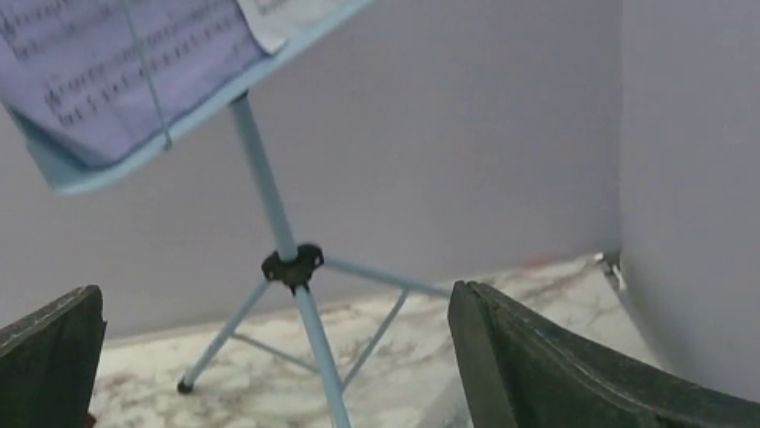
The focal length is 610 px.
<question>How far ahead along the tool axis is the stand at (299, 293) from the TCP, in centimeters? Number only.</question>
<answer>24.8</answer>
